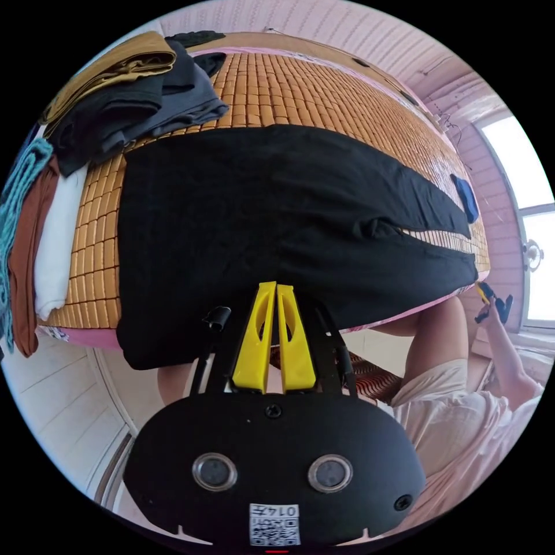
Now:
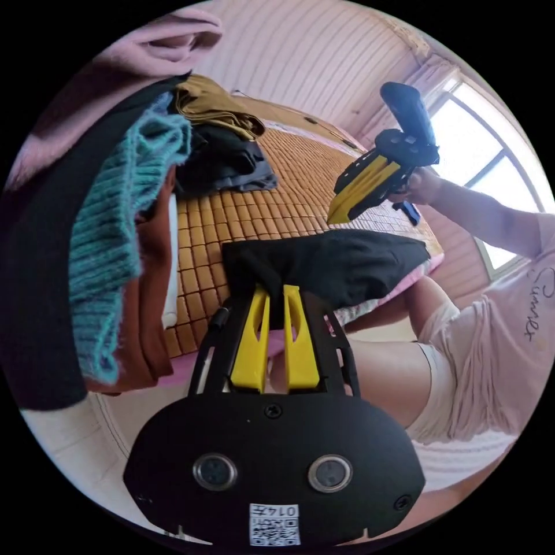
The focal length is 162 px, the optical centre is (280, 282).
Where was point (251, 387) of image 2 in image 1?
on the gripper
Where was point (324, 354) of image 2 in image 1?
on the gripper
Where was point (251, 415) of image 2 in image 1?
on the gripper
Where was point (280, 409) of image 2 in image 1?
on the gripper
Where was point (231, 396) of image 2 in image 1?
on the gripper
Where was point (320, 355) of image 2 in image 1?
on the gripper
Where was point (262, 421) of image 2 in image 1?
on the gripper
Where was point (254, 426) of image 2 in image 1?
on the gripper
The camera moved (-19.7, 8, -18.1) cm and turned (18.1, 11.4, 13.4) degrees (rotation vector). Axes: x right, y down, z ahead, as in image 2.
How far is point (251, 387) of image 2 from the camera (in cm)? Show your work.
Same point in image 1: it moves with the camera, so can't triangulate
Depth ≈ 5.9 cm
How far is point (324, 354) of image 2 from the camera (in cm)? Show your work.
Same point in image 1: it moves with the camera, so can't triangulate
Depth ≈ 7.1 cm
